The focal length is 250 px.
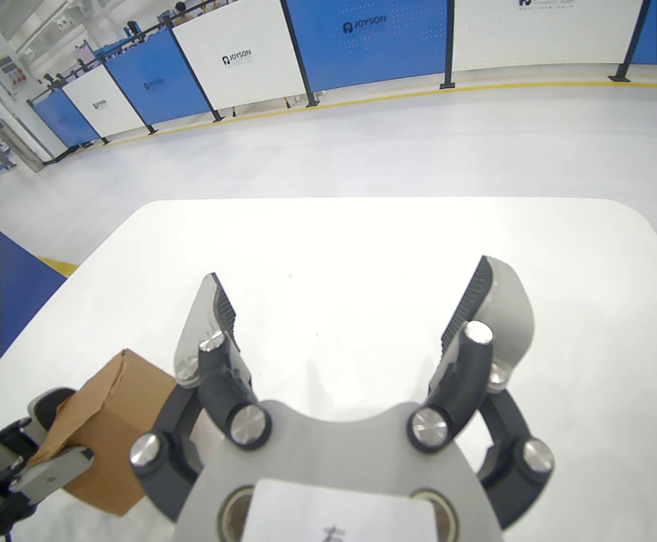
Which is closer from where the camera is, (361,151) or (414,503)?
(414,503)

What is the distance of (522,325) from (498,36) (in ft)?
9.835

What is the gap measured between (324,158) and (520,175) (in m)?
1.365

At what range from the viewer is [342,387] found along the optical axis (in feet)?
0.826

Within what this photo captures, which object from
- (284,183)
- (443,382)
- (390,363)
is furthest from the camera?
(284,183)

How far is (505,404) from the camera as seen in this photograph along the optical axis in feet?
0.236

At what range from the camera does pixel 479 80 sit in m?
2.411

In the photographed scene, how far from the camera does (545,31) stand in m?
1.862

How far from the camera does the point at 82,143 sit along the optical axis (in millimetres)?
4283

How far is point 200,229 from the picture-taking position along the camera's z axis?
1.621 ft

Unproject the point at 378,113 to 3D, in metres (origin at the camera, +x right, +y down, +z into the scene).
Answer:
(0.388, -1.430, 2.430)

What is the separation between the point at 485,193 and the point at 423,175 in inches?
15.46

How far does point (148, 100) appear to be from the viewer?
3.414 m

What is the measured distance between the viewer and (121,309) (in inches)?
15.18

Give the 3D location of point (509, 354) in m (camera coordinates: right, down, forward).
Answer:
(0.051, 0.029, 0.073)

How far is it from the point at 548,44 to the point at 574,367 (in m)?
2.972

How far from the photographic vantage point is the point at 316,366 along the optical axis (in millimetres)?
271

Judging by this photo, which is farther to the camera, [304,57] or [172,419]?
[304,57]

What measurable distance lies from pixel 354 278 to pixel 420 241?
11.1 centimetres

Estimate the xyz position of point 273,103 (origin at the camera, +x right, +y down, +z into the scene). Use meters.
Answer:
(-0.936, -2.168, 3.392)

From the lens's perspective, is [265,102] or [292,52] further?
[265,102]

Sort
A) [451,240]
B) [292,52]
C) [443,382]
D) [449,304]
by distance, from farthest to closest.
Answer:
[292,52] > [451,240] > [449,304] > [443,382]

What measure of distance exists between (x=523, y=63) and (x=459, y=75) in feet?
1.802
